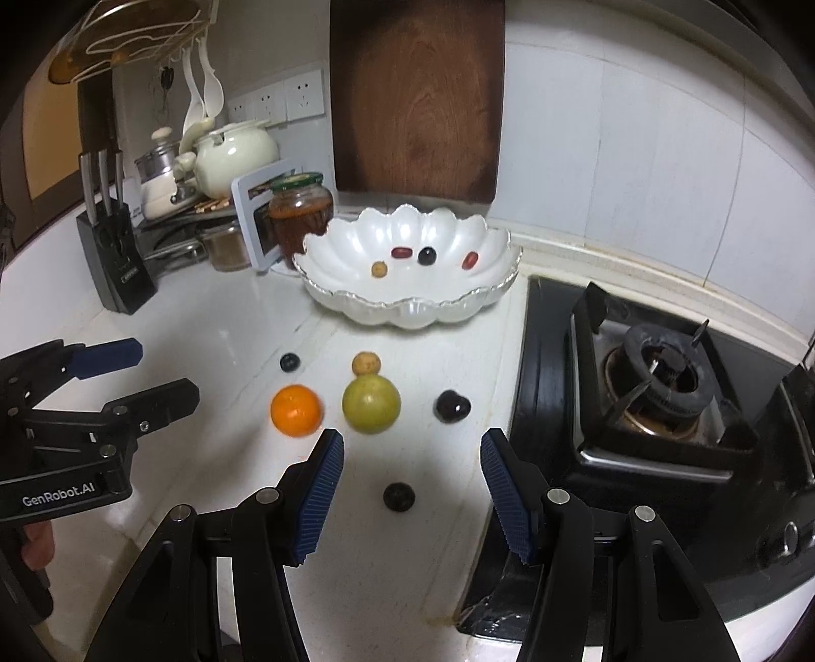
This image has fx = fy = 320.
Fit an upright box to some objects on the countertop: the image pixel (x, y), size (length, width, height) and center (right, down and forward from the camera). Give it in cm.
1. green round fruit: [371, 403], [4.3, 3.4, 4.2], [-2.7, 6.3, 24.4] cm

